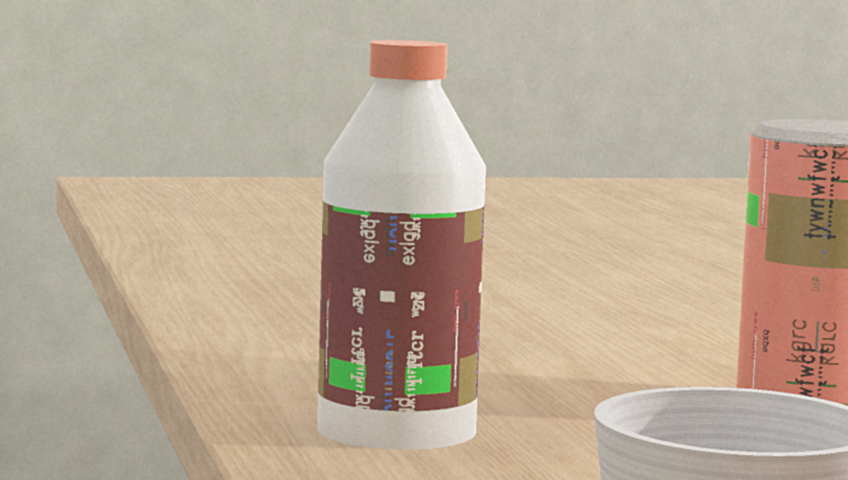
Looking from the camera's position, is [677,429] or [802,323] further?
[802,323]

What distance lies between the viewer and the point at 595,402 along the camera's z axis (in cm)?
90.9

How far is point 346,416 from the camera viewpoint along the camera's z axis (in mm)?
824

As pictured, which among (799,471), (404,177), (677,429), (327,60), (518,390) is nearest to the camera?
(799,471)

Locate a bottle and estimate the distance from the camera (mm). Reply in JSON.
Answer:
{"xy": [401, 262], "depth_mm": 808}

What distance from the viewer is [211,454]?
80.9 cm

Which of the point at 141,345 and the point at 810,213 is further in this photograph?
the point at 141,345

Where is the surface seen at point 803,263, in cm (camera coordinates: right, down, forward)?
(15.4, 1.0, 86.3)

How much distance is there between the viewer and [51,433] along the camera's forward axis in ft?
11.34

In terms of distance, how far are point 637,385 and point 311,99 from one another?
2.73 meters

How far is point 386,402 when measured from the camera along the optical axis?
2.678 ft

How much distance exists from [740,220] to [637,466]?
97.2 centimetres

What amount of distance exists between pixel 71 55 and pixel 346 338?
2.64 m

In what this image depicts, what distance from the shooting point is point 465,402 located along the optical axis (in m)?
0.83

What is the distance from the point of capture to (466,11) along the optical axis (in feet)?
12.48

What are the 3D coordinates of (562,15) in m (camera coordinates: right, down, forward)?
(0.255, -0.414, 3.927)

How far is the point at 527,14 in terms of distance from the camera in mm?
3881

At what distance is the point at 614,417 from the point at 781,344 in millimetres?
328
